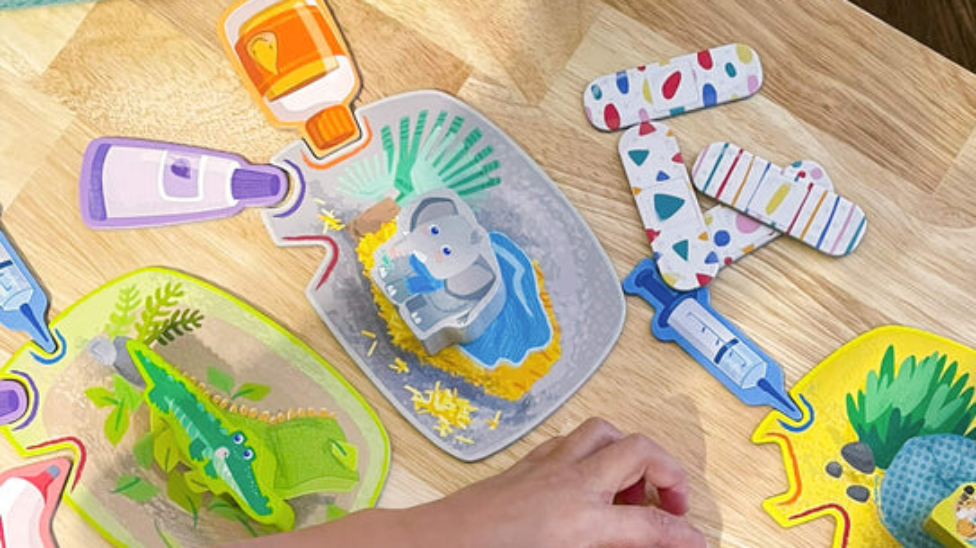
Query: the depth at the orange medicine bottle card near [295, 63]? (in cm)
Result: 72.3 cm
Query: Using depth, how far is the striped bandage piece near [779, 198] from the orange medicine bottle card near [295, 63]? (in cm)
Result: 18.5 cm
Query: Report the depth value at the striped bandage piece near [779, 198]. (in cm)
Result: 70.9 cm
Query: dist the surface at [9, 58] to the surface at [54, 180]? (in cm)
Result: 4.9 cm
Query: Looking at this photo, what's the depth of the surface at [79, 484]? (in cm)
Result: 70.9 cm
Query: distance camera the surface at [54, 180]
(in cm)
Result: 72.5 cm
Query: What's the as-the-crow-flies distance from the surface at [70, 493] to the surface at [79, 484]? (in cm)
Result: 0.5 cm
